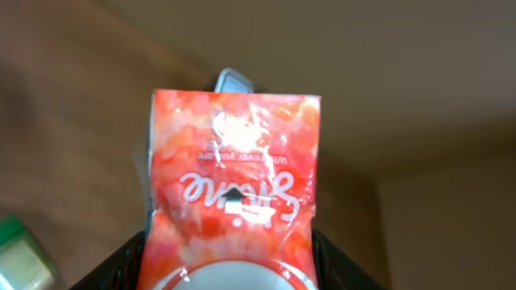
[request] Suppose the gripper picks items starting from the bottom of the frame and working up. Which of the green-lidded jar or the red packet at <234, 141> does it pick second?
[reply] the red packet
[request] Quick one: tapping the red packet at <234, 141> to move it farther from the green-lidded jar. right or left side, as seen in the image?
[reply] left
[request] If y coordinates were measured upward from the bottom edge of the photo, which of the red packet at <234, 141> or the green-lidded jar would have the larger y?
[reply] the red packet
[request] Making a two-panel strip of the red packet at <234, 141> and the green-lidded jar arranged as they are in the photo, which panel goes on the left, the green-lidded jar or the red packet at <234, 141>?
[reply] the green-lidded jar
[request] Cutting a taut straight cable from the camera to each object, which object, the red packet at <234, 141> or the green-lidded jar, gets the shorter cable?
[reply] the red packet
